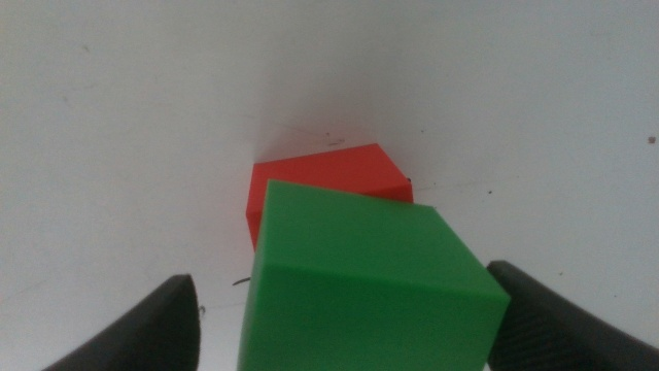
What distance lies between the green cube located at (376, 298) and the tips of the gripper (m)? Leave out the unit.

0.026

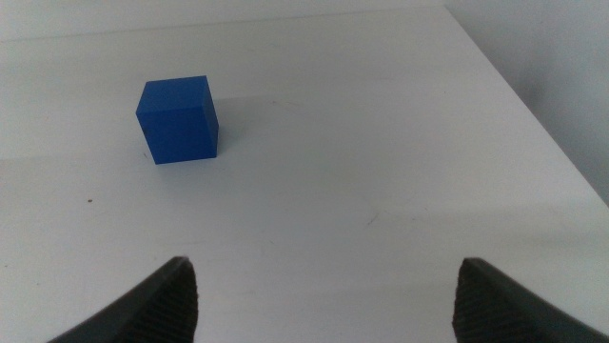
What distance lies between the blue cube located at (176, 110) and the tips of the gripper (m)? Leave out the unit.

0.255

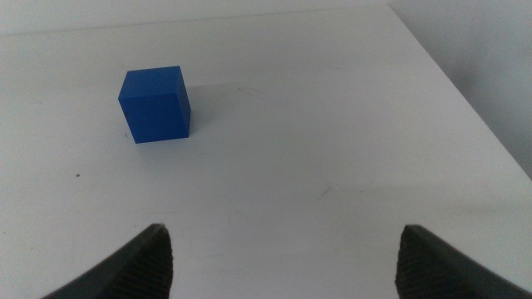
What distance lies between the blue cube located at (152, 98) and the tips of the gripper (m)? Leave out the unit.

0.254

